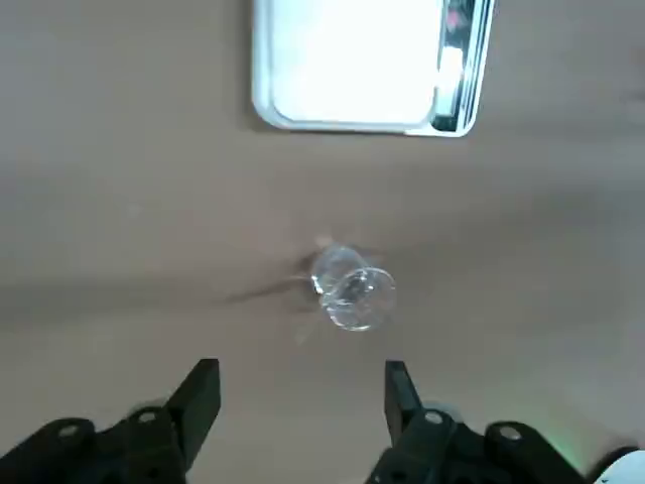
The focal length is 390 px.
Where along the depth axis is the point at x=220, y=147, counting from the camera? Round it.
Its depth is about 13 in.
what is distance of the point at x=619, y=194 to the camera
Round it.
That's 18 in.
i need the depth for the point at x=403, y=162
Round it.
Roughly 15 in from the viewpoint.
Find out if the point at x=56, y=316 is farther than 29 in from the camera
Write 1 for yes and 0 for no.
0
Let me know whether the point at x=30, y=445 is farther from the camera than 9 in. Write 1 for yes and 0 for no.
0
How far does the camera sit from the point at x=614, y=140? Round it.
I'd say 17 in.
